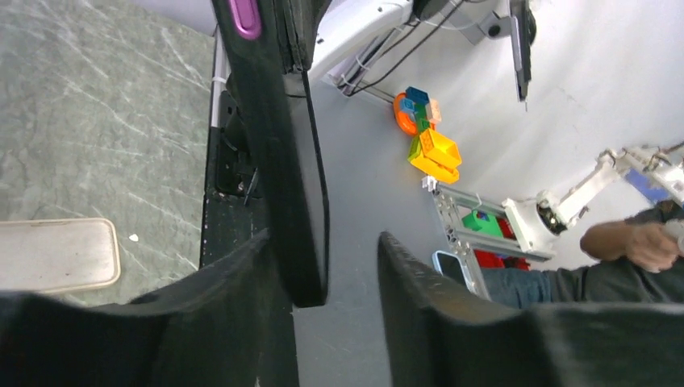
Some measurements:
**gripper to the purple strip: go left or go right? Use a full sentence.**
The lateral correction needed for the purple strip is to the left.

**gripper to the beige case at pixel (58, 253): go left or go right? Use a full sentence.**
The lateral correction needed for the beige case is to the left.

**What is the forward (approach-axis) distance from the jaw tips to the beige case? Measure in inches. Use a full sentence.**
Moving straight along its axis, the tool tip reaches the level of the beige case after 3 inches.

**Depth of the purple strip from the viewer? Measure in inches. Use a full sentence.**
From the lens, the purple strip is about 3 inches away.

